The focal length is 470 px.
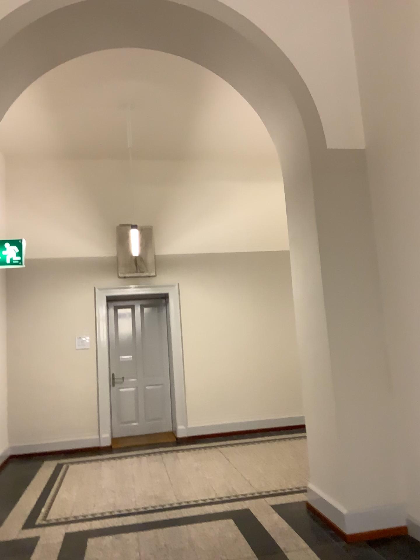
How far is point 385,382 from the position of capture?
12.1 ft

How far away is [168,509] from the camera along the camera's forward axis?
4332 mm

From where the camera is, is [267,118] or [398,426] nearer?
[398,426]

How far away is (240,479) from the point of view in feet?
16.3

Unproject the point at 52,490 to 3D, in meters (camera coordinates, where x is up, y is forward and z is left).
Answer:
(-2.22, 4.90, 1.66)

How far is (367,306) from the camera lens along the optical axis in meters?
3.72

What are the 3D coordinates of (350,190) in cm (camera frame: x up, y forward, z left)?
(72, 385, -114)

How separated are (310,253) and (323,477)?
1.84 metres

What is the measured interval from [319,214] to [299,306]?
79 cm

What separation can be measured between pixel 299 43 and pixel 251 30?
0.43 metres

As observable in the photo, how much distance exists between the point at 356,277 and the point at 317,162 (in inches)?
39.1

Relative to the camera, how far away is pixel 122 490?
4883 millimetres

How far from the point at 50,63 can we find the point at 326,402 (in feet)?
12.1

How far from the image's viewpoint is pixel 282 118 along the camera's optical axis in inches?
163

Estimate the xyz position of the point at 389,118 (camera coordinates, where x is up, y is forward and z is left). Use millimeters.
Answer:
(1208, 3531, -1346)

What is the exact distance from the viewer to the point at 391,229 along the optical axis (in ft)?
11.8

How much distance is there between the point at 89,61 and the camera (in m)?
4.75

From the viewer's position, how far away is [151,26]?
4.07 m

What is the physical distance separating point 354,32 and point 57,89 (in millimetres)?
2951
